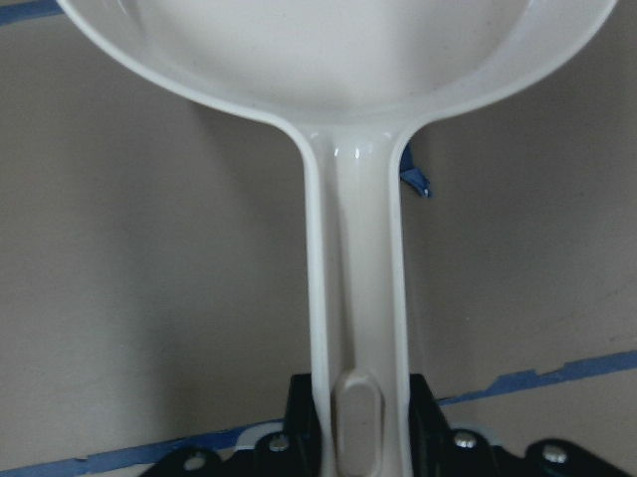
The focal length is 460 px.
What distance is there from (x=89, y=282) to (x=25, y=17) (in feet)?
0.458

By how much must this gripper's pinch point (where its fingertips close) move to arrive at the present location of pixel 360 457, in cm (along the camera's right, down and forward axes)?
(-0.3, -0.7, -5.3)

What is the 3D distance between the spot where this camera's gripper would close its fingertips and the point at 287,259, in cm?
9.9

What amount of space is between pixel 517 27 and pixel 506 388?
17.7 centimetres

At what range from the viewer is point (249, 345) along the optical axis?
0.242 m

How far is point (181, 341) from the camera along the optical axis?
240mm

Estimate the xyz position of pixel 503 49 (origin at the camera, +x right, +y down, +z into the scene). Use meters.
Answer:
(0.076, -0.080, 0.192)

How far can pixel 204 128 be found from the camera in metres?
0.238

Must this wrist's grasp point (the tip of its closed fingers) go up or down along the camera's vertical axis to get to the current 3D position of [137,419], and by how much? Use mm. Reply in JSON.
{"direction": "down", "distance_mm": 36}

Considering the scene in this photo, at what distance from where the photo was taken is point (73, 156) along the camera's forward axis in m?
0.237

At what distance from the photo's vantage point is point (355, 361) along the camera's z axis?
5.79 inches

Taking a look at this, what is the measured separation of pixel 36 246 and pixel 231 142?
0.373 feet

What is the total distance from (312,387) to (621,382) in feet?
0.664

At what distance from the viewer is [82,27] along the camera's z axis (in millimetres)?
147

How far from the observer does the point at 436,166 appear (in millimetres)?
242

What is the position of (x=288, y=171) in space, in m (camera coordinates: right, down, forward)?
(-0.017, -0.036, 0.240)

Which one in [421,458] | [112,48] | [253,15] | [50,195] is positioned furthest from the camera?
[50,195]

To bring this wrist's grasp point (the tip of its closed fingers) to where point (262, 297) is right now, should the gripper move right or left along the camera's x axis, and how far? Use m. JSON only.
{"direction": "left", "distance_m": 0.043}

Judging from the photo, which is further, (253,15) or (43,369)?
(43,369)

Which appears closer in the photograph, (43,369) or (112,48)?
(112,48)

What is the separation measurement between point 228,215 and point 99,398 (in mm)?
117

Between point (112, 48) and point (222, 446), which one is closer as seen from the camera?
point (112, 48)

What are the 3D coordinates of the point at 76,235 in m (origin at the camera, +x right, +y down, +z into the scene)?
(-0.126, -0.003, 0.238)

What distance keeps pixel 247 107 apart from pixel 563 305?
0.648 feet

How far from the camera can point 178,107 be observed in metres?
0.238

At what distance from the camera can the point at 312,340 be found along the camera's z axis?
13.9 cm

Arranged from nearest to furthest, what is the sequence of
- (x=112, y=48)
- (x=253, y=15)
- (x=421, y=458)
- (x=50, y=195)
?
(x=421, y=458), (x=112, y=48), (x=253, y=15), (x=50, y=195)
